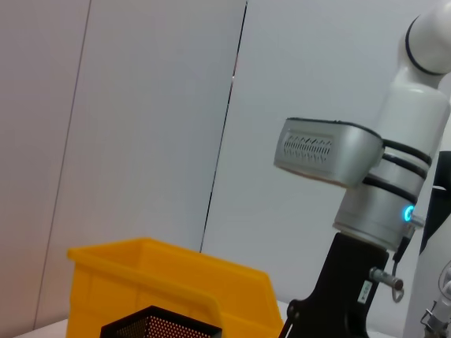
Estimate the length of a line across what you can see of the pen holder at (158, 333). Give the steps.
Physical span ≈ 9.8 cm
Opposite edges: (100, 331), (221, 331)
Span in pixels = 221 − 100 = 121 px
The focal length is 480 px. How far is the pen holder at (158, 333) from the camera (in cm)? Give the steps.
Distance = focal length × physical span ÷ span in pixels = 480 × 9.8 ÷ 121 = 38.9 cm
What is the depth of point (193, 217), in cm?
90.7
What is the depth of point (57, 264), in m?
0.608
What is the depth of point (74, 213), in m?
0.617
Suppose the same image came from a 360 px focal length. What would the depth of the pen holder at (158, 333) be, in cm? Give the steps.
Distance = focal length × physical span ÷ span in pixels = 360 × 9.8 ÷ 121 = 29.2 cm
